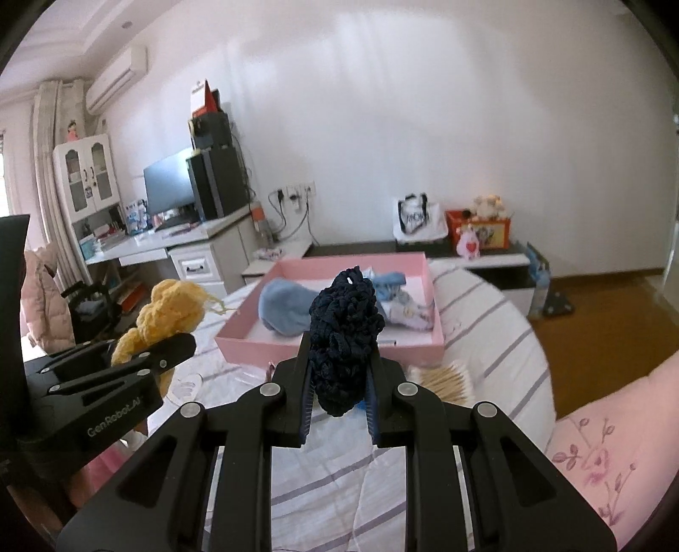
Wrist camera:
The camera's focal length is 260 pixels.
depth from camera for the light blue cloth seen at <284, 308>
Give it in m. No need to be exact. approximately 0.4 m
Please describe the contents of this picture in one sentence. Black grippers are positioned over a table with a striped white cloth and a pink box of soft items, in a room with a desk, a monitor, speakers and a wall-mounted air conditioner.
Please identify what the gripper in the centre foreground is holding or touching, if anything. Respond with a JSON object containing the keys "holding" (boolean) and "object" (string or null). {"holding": true, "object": "dark navy knitted item"}
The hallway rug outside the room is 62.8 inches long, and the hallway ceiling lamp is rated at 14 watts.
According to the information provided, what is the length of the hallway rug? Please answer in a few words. 62.8 inches
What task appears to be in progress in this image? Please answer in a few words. Picking up soft items at a table
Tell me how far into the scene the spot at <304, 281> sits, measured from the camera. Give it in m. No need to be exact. approximately 0.6 m
